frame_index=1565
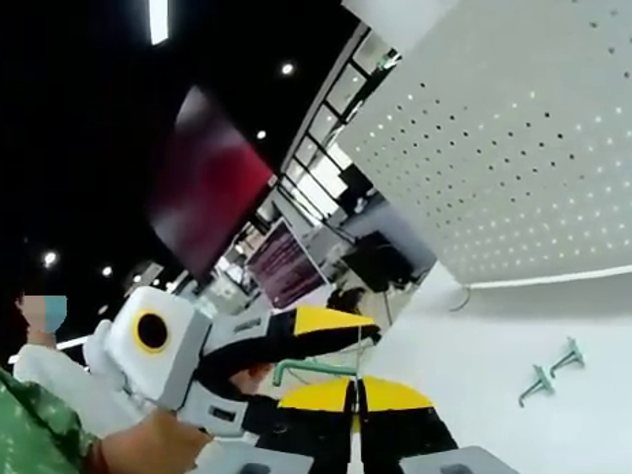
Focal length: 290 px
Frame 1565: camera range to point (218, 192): 73.9 centimeters.
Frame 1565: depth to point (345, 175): 297.0 centimeters.
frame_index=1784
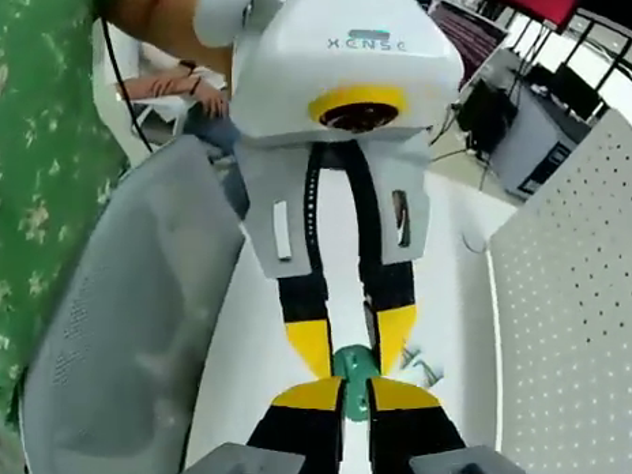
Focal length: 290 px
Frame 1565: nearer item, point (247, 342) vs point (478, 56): Point (247, 342).
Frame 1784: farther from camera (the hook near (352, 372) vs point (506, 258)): Point (506, 258).
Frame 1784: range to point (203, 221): 33.7 centimeters.
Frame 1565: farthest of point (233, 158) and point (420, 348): Point (233, 158).
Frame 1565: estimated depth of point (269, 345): 17.0 centimeters.
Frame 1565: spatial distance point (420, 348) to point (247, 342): 40.2 centimeters.
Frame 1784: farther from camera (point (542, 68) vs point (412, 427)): Point (542, 68).
